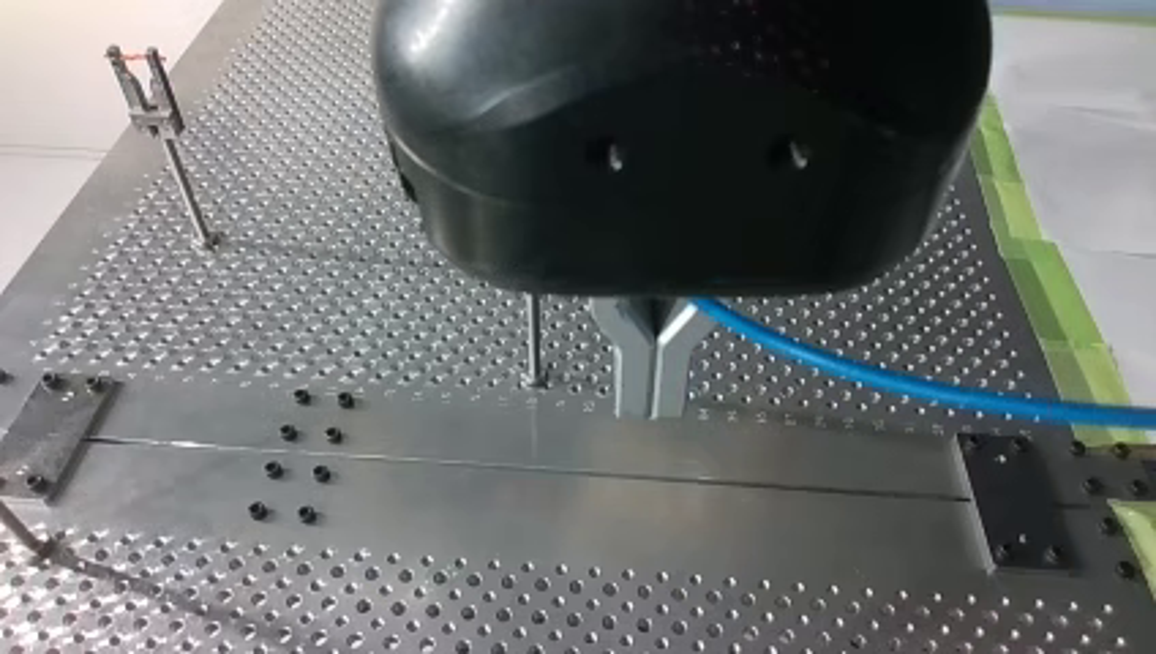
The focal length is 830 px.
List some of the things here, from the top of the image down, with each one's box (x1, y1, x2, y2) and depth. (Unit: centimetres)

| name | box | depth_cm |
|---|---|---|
| metal post | [523, 294, 545, 387] | 58.7 |
| gray metal bracket | [0, 373, 117, 501] | 53.6 |

